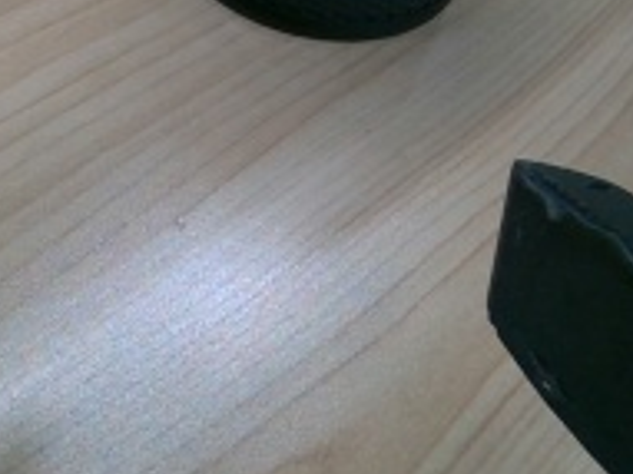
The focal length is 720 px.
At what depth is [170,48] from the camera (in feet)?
0.588

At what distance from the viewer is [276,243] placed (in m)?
0.155

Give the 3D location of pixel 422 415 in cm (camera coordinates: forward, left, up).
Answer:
(14.3, -1.9, -3.4)

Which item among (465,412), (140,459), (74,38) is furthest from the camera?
(74,38)

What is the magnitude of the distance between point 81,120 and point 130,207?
0.027m

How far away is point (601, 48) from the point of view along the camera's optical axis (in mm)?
214

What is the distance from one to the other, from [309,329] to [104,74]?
3.16 inches

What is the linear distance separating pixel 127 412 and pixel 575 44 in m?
0.160

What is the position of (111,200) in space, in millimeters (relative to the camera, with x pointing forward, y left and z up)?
(151, 45, 8)

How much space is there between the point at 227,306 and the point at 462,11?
0.387 ft

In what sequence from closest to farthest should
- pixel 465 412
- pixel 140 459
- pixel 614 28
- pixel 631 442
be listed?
pixel 631 442
pixel 140 459
pixel 465 412
pixel 614 28

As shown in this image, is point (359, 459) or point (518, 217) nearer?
point (518, 217)

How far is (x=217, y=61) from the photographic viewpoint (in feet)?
0.592

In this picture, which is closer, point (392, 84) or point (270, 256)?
point (270, 256)

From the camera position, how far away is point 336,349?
145mm

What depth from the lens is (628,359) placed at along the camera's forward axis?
8.6cm

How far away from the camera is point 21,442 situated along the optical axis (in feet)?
0.396

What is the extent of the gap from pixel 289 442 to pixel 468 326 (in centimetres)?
4.6

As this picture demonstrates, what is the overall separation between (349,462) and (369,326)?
0.028m

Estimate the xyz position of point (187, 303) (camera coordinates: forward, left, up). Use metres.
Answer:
(0.143, 0.026, -0.013)

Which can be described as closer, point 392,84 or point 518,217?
point 518,217

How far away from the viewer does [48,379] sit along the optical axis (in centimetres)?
12.8

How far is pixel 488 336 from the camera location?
15.5cm
